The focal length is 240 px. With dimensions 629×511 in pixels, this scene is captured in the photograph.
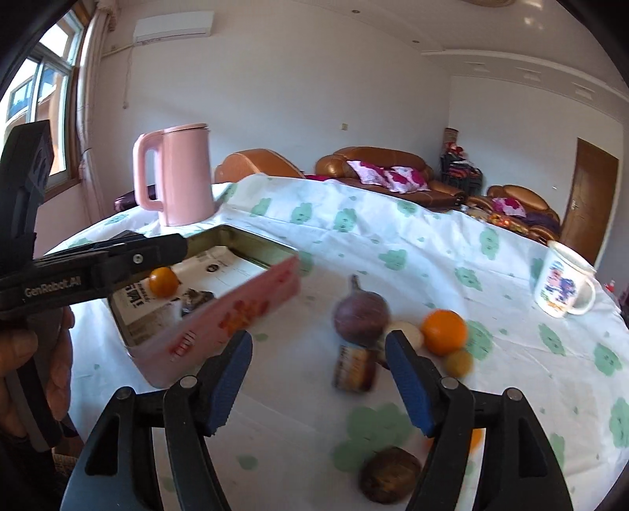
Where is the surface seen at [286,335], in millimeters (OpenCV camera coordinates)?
(-29, 61, 219)

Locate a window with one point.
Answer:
(43,90)

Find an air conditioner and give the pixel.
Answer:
(172, 26)

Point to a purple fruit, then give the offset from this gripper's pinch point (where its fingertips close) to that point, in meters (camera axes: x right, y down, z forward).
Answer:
[361,314], offset (0.034, -0.001, 0.062)

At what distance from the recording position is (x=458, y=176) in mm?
3287

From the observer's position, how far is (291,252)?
27.3cm

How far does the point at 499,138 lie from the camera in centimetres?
280.9

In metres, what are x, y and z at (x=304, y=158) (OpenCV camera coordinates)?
(-0.151, -1.324, 2.631)

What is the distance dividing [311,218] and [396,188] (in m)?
2.41

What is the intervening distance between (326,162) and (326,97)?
34.07 inches

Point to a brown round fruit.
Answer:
[388,479]

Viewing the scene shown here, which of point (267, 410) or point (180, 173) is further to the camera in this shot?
point (180, 173)

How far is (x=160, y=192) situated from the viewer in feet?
1.36

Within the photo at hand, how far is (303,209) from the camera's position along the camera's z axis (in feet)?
1.60

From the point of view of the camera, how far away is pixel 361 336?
19.1cm

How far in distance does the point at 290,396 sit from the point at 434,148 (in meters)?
4.72

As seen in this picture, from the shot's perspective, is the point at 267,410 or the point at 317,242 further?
the point at 317,242

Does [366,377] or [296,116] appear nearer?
[366,377]

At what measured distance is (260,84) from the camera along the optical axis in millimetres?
1935

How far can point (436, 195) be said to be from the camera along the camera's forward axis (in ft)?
9.04

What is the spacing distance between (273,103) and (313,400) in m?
2.77
